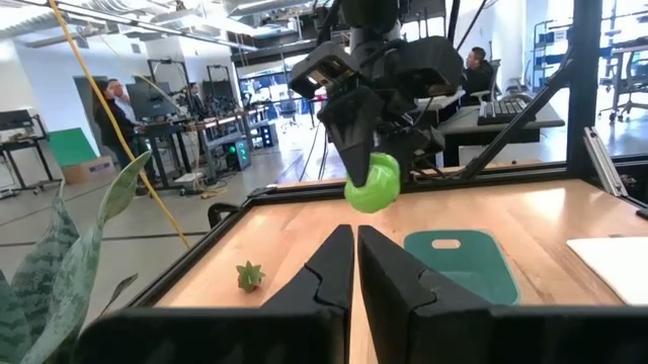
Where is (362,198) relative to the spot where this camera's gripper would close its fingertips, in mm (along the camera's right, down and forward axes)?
(20, -8, 168)

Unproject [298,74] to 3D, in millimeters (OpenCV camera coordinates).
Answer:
(-24, -92, 270)

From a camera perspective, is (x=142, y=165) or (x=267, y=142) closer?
(x=142, y=165)

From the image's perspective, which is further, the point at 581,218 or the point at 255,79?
the point at 255,79

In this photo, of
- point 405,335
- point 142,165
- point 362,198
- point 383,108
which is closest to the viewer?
point 405,335

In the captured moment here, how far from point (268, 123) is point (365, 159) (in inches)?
196.70

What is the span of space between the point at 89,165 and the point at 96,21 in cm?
210.2

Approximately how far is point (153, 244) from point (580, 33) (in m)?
3.220

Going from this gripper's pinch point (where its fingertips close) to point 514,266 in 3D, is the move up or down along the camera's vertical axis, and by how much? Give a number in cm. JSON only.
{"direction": "down", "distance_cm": 8.5}

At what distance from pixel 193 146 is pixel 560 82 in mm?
4797

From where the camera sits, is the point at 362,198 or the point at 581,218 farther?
the point at 581,218

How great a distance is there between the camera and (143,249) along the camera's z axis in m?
2.887

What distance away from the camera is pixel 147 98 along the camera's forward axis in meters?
4.099

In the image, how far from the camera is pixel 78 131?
494.3 centimetres

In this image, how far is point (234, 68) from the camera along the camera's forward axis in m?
5.104

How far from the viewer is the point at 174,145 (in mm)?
4552

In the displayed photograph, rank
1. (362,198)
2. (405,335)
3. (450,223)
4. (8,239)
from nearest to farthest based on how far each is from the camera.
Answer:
(405,335)
(362,198)
(450,223)
(8,239)

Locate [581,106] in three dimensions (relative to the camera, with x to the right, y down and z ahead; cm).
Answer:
(50.1, -15.5, 63.8)

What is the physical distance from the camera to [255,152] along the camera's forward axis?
5.342 meters

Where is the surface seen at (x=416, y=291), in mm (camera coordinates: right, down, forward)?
(17, 21, 64)

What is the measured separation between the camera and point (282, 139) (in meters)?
5.159

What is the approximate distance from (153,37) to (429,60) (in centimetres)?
585.5

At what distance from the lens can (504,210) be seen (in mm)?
581

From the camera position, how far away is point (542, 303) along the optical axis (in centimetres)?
34.7

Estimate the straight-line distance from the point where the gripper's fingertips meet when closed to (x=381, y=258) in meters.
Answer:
0.030

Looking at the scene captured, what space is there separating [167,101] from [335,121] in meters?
4.579

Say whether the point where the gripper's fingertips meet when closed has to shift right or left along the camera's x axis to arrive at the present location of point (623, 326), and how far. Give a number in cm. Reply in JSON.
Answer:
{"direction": "right", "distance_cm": 2.2}
